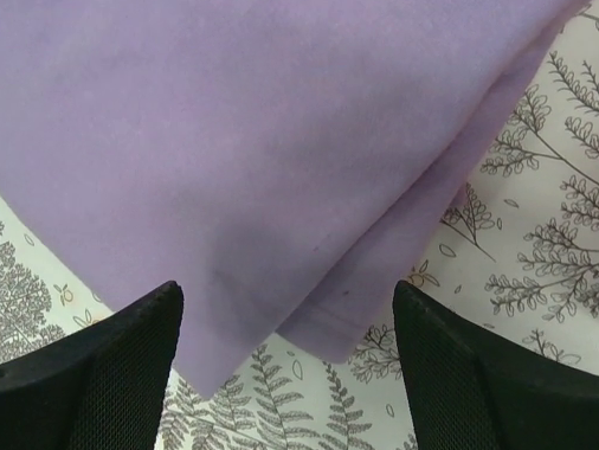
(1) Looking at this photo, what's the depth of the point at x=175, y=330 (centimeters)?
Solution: approximately 14.1 cm
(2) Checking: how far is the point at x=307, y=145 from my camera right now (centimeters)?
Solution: approximately 16.6 cm
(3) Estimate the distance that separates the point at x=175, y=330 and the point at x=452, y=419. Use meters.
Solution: approximately 0.084 m
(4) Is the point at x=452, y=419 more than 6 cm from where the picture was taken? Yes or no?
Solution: yes
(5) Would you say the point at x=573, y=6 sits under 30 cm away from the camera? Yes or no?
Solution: yes
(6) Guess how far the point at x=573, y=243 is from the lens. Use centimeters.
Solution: approximately 15.7 cm
